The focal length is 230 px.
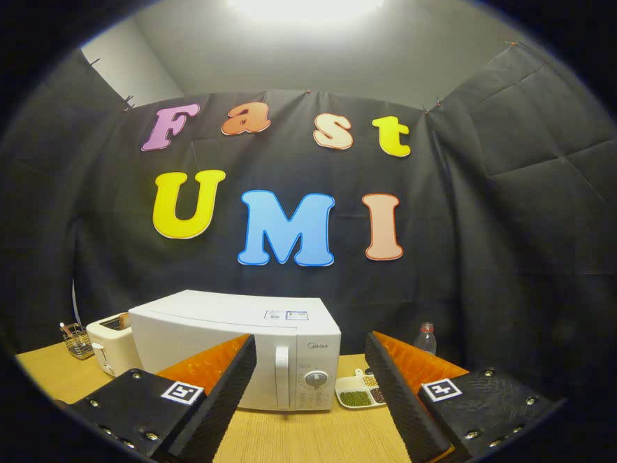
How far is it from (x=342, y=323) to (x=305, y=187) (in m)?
0.58

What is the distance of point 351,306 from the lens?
2.481ft

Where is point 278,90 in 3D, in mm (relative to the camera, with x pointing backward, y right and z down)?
(-971, -160, -847)

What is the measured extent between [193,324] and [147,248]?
0.62 meters

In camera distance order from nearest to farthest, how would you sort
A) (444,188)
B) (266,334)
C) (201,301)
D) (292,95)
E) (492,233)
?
(266,334), (201,301), (492,233), (444,188), (292,95)

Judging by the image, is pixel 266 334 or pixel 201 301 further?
pixel 201 301

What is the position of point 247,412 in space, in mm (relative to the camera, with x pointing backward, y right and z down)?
(-299, -126, 407)

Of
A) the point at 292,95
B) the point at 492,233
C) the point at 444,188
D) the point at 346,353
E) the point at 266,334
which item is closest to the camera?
the point at 266,334

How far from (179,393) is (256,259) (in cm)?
73.0

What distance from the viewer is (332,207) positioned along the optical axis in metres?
0.83

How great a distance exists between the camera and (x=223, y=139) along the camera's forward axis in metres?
0.87

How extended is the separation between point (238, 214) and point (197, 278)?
0.31 m

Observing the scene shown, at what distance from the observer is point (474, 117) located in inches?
24.38

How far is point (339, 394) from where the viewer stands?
0.38 metres

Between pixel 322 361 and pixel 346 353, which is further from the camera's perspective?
pixel 346 353

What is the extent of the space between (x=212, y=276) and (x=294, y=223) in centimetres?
36.9

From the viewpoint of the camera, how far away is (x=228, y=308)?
425mm

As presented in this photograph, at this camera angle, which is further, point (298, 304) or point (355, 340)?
point (355, 340)

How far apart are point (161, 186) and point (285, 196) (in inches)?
20.91

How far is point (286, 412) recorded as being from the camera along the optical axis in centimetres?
31.3

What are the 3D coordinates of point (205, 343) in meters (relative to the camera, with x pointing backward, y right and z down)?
(-0.298, -0.167, 0.201)

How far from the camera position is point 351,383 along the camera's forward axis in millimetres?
421

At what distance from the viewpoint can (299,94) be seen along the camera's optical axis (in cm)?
96.3
